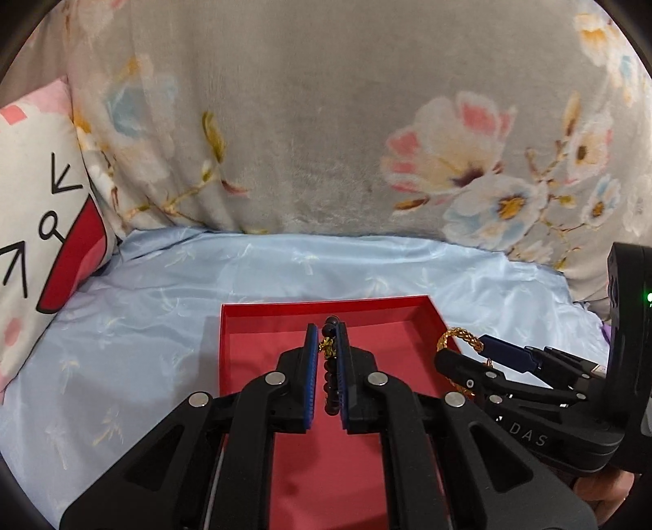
Distance of pixel <300, 217> from camera < 25 cm? Answer: no
Compare pixel <167, 132> with pixel <513, 352>: which one is closer to the camera? Tell me briefly. Answer: Pixel <513, 352> is nearer.
What's the front-to-back distance from pixel <278, 326> to pixel <421, 217>, relative to the camera? Report lengths in centimetres. Tell me briefly. Answer: 11.9 cm behind.
